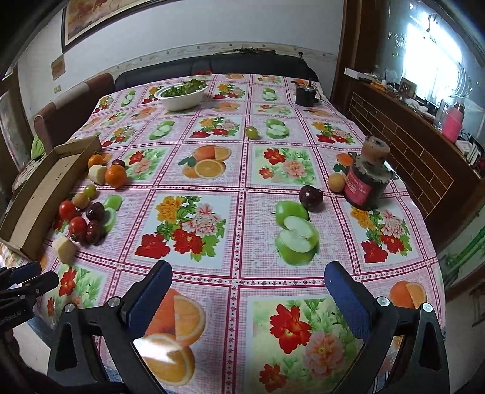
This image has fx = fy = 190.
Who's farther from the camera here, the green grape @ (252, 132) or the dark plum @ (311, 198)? the green grape
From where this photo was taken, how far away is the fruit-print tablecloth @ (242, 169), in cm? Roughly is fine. 26 centimetres
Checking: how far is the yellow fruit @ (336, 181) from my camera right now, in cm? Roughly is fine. 23 centimetres
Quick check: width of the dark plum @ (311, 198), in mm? 28 millimetres
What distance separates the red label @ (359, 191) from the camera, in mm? 203 millimetres
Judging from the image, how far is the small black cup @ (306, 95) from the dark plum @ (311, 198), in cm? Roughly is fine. 40 centimetres
